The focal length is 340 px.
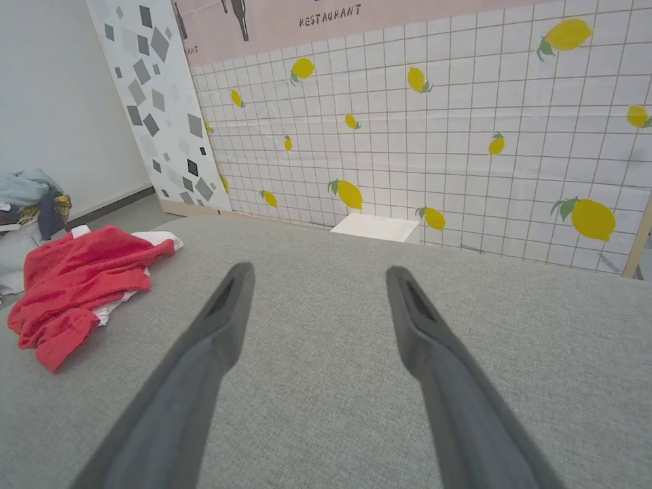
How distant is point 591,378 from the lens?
22.7cm

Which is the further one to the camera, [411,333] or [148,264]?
[148,264]

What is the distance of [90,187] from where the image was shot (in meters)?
1.701

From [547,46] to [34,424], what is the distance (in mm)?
892

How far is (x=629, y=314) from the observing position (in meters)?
0.277

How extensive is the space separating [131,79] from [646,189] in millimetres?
1597

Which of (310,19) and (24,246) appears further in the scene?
(24,246)

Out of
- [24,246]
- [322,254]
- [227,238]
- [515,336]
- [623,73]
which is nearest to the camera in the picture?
[515,336]

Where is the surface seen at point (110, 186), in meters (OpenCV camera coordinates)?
(-1.188, -0.321, 1.780)

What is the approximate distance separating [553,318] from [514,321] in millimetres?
32

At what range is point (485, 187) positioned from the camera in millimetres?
793

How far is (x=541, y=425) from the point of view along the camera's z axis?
0.204m

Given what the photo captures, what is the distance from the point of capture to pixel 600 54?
0.582 m

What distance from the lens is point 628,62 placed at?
0.567 m

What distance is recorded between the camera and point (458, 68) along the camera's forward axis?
705 millimetres

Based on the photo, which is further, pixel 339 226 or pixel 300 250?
pixel 339 226

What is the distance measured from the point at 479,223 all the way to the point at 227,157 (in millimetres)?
856

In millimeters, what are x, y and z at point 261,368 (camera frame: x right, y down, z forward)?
(-52, 99, 267)

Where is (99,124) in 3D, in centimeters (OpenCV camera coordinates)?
(-117.2, -62.2, 165.8)

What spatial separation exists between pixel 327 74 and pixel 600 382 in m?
0.841

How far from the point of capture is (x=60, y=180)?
5.203 ft

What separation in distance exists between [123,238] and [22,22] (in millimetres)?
1718

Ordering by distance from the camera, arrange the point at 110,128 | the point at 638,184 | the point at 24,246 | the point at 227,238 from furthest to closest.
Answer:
the point at 110,128, the point at 24,246, the point at 638,184, the point at 227,238
